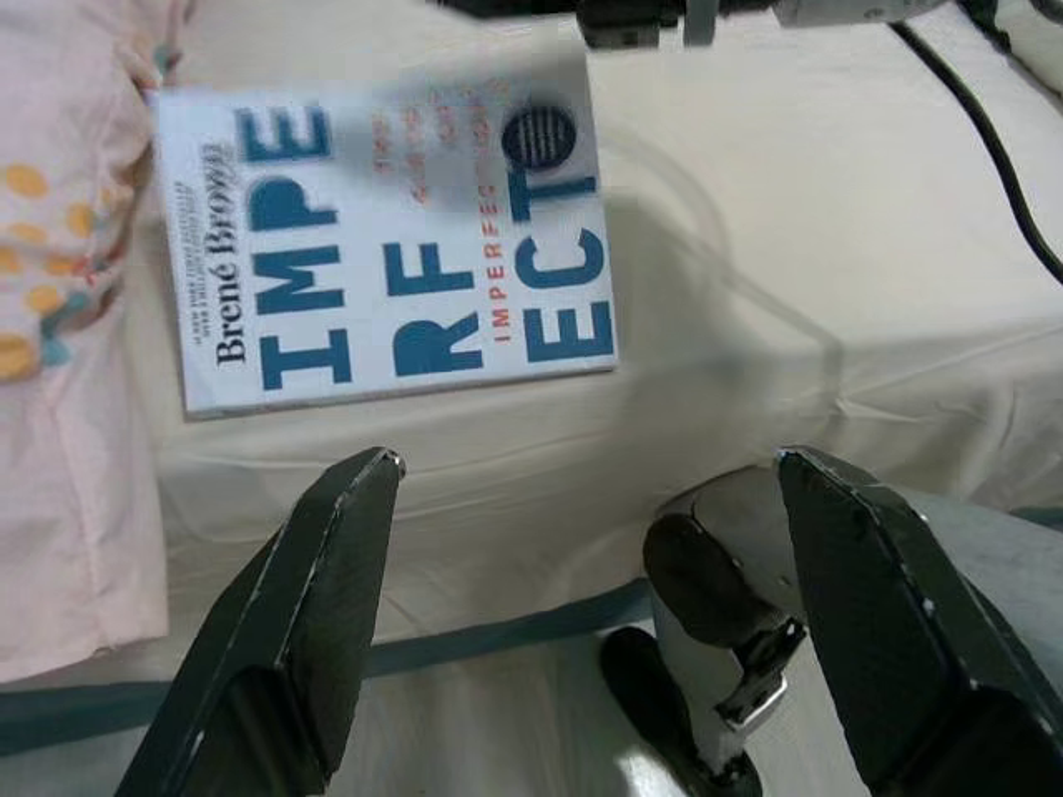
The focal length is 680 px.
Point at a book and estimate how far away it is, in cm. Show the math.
Location: (389, 239)
Endpoints: (172, 254), (601, 210)
Apparent size = √((601 - 172)² + (254 - 210)²) = 431 px
Physical size ≈ 21.1 cm
Distance from the camera = focal length × physical size / apparent size = 680 × 21.1 / 431 = 33.3 cm
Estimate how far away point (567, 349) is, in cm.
33.3
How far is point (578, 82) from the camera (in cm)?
33.9
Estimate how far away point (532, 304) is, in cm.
33.5
